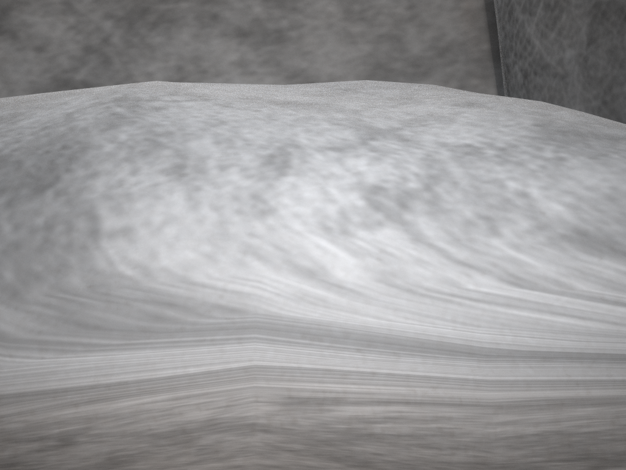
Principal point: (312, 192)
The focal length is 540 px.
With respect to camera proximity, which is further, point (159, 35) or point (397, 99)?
point (159, 35)

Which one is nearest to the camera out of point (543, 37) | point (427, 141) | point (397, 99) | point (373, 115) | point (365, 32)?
point (427, 141)

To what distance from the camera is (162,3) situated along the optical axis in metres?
0.44

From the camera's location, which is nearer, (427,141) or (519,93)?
(427,141)

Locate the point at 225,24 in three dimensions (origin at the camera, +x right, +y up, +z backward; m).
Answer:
(-0.07, 0.14, -0.44)

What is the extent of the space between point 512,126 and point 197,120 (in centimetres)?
12

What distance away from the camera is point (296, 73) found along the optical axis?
437 millimetres

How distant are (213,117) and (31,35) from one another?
326mm

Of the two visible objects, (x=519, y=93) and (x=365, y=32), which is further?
(x=365, y=32)

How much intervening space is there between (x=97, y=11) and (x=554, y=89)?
358 millimetres

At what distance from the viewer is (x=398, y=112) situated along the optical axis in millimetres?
235

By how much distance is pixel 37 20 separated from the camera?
447mm

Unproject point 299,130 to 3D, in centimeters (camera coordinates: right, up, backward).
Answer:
(0, 2, -20)

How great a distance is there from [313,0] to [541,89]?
19 centimetres

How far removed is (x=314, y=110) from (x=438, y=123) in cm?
5

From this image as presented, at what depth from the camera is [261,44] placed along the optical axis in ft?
1.44

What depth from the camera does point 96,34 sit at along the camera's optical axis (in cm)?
44

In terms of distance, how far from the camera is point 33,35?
0.45 metres

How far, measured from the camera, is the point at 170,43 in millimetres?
441

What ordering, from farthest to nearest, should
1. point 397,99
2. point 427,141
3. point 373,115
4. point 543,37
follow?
point 543,37 → point 397,99 → point 373,115 → point 427,141

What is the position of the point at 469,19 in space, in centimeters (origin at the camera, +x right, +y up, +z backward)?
(13, 14, -43)

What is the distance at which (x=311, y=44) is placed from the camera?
0.44m

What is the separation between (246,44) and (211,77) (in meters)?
0.04
